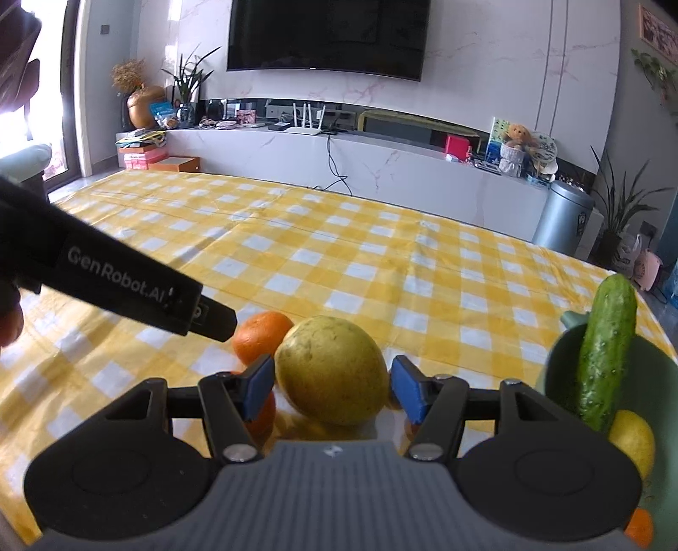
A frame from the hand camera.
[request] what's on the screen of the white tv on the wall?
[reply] the tv is actually black, and its screen looks blank.
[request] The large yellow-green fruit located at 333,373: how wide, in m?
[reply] 0.058 m.
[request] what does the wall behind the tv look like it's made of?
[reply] white marble or marble-look panels
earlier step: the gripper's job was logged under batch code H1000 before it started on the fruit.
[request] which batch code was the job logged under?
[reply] it was logged under batch code H1000.
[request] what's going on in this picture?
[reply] a black gripper with blue pads is at a big yellow-green fruit on a table with a yellow and white checked tablecloth, with a bowl of produce on the right and a tv on the wall behind.
